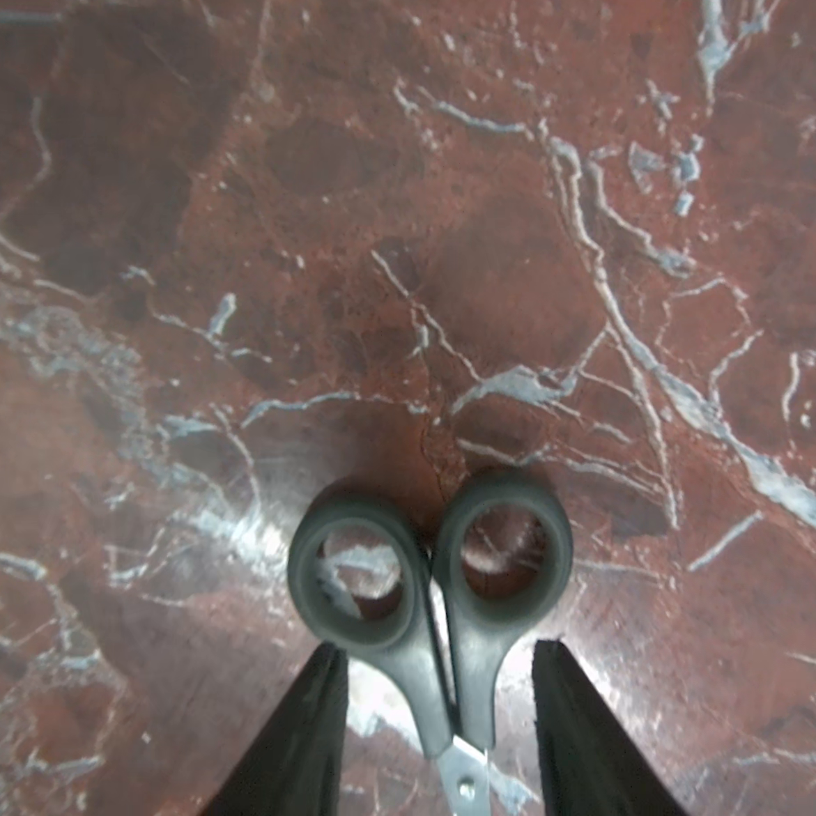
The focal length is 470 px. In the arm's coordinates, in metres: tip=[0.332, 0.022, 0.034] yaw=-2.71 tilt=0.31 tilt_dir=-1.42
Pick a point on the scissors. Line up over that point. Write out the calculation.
Scissors: pixel (395, 643)
Going straight down, the gripper lands at: (435, 624)
Error right in the picture ≈ -0.009 m
Error up in the picture ≈ -0.003 m
Picture right, in the arm's axes = (cos(yaw), sin(yaw)) = (cos(-2.71), sin(-2.71)) = (-0.908, -0.418)
Picture up, in the arm's axes = (-sin(yaw), cos(yaw)) = (0.418, -0.908)
Move = error right * picture right + error up * picture up = -0.009 * (-0.908, -0.418) + (-0.003) * (0.418, -0.908) = (0.007, 0.006) m
Goal = tip + move = (0.332, 0.022) + (0.007, 0.006) = (0.339, 0.028) m
Length of the move = sqrt(0.007^2 + 0.006^2) = 0.009 m
Lined up before the move (within 0.02 m)? 0.009 < 0.02, so yes
